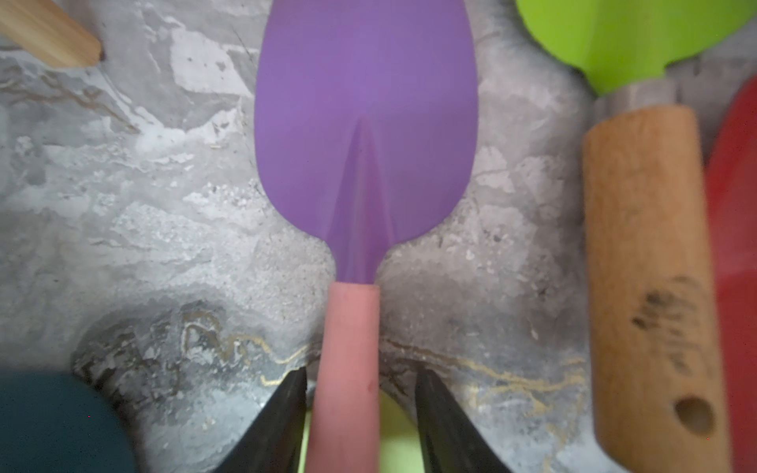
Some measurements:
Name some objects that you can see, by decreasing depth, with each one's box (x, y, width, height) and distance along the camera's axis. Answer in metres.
yellow-green round object: [298, 391, 126, 82], 0.093 m
green trowel: [517, 0, 240, 473], 0.057 m

